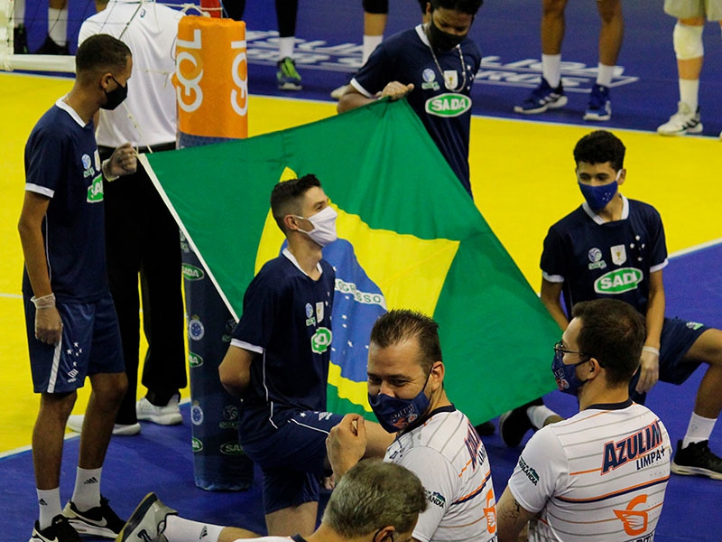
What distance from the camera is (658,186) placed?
76.8 ft

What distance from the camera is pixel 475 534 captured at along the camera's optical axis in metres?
7.91

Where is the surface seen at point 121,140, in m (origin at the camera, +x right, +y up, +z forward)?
(-1.35, 0.74, 14.21)

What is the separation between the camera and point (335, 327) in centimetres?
1227

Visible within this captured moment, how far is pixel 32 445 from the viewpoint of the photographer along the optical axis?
40.9ft

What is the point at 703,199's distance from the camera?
22797 millimetres

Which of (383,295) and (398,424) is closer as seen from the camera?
(398,424)

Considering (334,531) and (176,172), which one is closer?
(334,531)

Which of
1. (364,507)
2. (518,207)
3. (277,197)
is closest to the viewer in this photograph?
(364,507)

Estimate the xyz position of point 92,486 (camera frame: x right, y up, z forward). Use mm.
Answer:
(-1280, -1026, 11992)

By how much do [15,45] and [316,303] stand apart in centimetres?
2063

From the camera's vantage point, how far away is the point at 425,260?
1304 centimetres

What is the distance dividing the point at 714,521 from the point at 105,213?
12.3 feet

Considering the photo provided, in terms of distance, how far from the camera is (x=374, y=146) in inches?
519

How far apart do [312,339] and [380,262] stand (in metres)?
1.91

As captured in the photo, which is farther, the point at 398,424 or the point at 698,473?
the point at 698,473

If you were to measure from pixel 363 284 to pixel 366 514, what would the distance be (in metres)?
6.44

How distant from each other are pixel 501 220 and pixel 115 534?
10275 millimetres

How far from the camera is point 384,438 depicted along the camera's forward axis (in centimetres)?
1051

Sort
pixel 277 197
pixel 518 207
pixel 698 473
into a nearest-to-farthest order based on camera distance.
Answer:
pixel 277 197 < pixel 698 473 < pixel 518 207

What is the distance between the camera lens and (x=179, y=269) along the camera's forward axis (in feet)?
48.1

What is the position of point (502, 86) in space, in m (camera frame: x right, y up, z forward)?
(1.73, 2.27, 30.89)

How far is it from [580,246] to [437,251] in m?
0.74
